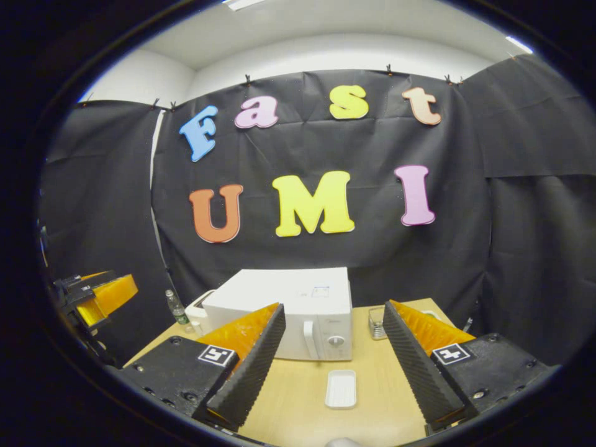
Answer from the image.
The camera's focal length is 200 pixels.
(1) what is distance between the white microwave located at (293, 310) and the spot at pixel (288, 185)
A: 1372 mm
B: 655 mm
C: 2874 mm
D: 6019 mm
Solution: B
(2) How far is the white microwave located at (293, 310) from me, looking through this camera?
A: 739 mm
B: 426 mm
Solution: B
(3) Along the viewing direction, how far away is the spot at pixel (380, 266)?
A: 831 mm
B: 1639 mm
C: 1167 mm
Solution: A
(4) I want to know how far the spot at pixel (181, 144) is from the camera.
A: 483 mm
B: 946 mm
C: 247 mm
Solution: B
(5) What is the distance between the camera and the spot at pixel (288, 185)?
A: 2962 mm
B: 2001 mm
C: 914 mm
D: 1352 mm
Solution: C
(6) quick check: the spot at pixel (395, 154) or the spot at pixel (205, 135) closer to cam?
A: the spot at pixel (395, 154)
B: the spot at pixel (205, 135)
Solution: A
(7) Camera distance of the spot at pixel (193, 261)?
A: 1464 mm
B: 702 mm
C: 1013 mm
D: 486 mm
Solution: C
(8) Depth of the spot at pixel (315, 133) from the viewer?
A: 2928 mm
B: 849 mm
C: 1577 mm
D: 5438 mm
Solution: B
